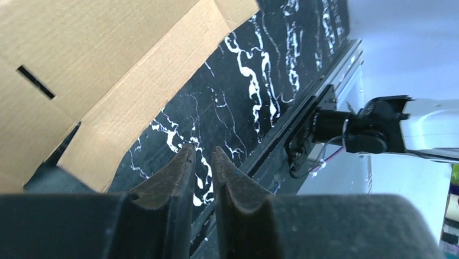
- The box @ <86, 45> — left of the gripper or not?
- Yes
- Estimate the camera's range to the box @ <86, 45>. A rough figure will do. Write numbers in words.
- One hundred eighty-eight millimetres
